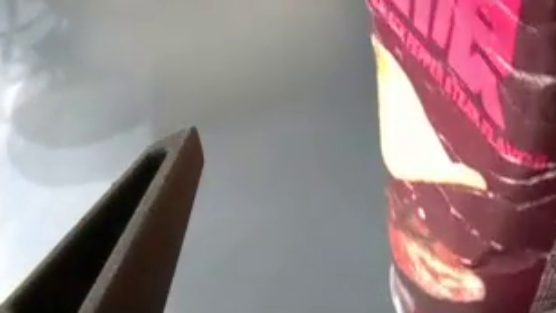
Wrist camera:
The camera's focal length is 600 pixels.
Which of point (327, 304) or point (527, 233) is the shorter distance from the camera?
Answer:
point (527, 233)
dist point (106, 75) to point (417, 164) in inches? Number only.
Answer:
9.7
Given 3 inches, is point (500, 252) nearer the camera than that? Return a boolean.
Answer:
false
Which of point (347, 253) and point (120, 2) is at the front, depth-wise?
Answer:
point (347, 253)
30 inches — is point (106, 75) closer than that to the camera? Return a boolean.
Answer:
true
How far is point (417, 164) from me, looking through this camera in inches? Number only.
Answer:
4.7
Please determine how far apart point (527, 233) and point (347, 253) are. Give it in inches. Number only.
Answer:
4.7
